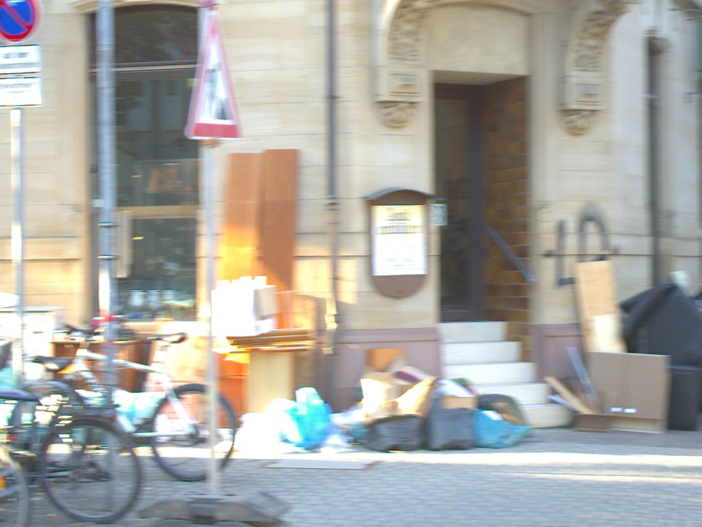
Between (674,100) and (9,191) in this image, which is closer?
(9,191)

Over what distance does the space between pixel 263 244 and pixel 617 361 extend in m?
3.40

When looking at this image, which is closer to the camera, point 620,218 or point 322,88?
point 322,88

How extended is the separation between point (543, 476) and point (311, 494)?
6.12 feet

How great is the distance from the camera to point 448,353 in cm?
1418

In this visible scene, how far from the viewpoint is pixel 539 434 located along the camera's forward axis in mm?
13264

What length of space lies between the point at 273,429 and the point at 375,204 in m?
2.30

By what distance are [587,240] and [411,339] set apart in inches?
80.9

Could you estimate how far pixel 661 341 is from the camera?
14.9 meters

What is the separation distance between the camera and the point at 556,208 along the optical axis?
1482cm

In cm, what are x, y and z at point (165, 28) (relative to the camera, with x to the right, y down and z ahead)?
(-208, -262, 1781)

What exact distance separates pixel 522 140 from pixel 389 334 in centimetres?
254

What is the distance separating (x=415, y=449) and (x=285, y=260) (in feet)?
7.60

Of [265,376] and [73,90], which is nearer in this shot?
[265,376]

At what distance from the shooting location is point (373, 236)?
14.0m

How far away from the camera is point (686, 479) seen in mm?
11413

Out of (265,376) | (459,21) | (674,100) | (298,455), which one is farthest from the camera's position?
(674,100)

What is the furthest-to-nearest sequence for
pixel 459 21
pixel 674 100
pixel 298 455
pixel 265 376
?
1. pixel 674 100
2. pixel 459 21
3. pixel 265 376
4. pixel 298 455

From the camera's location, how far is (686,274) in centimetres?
1750

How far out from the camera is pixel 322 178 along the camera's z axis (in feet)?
46.1

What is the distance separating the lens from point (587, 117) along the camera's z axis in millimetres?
14809

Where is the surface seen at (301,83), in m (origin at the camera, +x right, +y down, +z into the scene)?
(-0.44, -1.58, 14.06)

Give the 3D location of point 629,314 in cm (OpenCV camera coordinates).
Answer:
(262, 47, 1491)
